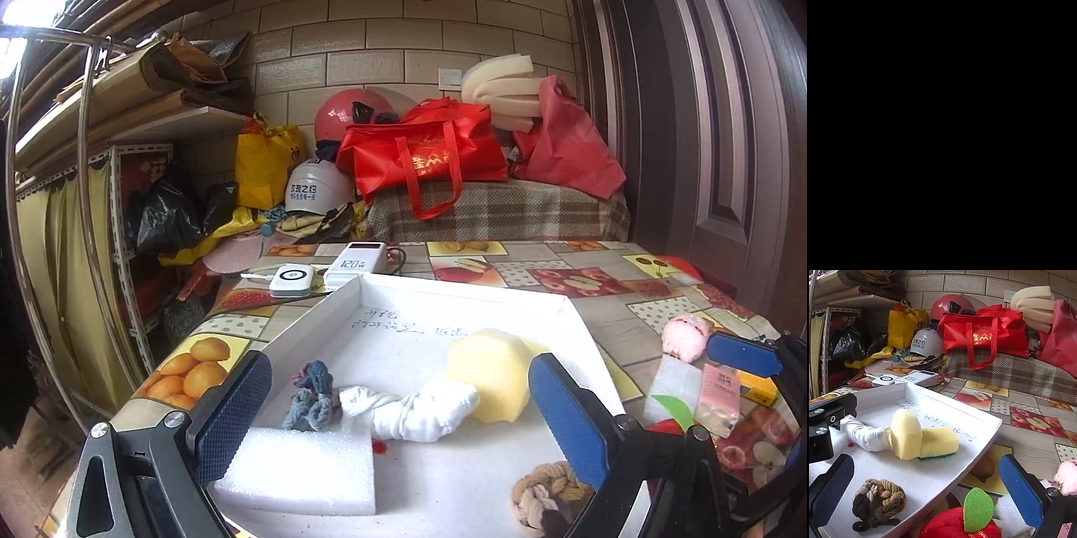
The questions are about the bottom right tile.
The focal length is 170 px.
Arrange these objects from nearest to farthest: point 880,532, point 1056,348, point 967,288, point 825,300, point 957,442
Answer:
point 880,532, point 957,442, point 1056,348, point 825,300, point 967,288

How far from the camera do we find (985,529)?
0.354ft

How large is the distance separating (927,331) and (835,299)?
560 mm

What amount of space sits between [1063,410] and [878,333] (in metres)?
1.022

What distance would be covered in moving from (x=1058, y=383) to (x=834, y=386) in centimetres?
129.6

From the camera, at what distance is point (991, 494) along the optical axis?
195 millimetres

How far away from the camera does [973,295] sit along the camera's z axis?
93.1 centimetres

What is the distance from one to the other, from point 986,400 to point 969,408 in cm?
18.4

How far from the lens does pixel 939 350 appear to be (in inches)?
35.22

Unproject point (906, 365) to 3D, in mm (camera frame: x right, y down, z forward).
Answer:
(-185, -196, 858)

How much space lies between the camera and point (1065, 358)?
0.577 m

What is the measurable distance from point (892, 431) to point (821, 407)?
115 mm

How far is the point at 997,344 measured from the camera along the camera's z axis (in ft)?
2.153

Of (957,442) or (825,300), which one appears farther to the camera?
(825,300)

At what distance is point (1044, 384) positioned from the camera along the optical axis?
658mm

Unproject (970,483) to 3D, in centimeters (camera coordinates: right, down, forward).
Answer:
(3.8, 10.4, 20.9)

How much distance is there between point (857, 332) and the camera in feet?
3.015

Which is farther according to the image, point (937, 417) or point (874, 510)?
point (937, 417)

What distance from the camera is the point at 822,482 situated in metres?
0.066

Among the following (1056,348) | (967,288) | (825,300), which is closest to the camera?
(1056,348)

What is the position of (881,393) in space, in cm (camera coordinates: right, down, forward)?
(-13.6, -2.4, 36.7)

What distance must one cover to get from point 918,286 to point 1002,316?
69.8 cm
